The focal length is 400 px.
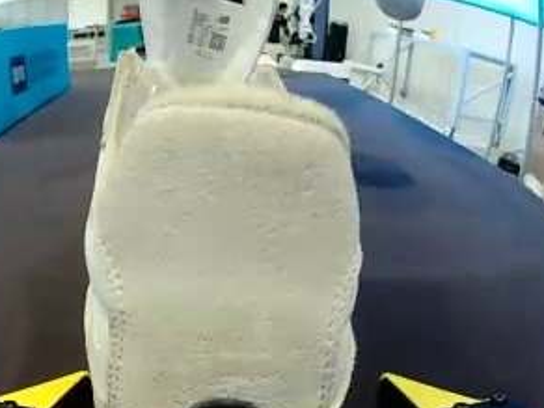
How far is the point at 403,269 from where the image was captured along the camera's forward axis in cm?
23.4

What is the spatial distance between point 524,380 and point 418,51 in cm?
436.5

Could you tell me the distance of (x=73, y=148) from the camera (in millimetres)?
379

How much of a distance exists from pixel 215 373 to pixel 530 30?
3.734 meters

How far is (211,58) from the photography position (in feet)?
0.609

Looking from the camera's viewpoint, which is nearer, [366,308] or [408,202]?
[366,308]

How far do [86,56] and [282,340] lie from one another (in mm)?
7397

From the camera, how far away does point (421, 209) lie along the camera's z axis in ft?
1.032

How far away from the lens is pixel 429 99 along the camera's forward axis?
3853 millimetres

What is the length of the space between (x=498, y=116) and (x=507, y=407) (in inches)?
135.63

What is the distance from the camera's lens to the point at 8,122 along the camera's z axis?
435 mm

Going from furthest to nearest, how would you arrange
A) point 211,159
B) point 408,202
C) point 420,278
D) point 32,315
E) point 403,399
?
point 408,202
point 420,278
point 32,315
point 403,399
point 211,159

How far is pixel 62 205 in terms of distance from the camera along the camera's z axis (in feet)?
0.873

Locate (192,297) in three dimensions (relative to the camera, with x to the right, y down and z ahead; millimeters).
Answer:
(-13, 16, 64)

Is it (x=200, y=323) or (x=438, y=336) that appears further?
(x=438, y=336)

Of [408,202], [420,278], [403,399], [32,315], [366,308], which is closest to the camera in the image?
[403,399]

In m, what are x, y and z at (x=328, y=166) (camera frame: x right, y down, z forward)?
(0.009, -0.006, 0.065)

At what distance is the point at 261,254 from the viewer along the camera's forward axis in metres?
0.065

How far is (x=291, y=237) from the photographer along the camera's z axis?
6.6cm

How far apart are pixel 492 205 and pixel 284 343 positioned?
0.349 metres

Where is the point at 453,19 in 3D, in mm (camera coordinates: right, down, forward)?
(1799, -1816, 3269)

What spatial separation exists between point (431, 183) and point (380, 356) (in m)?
0.251
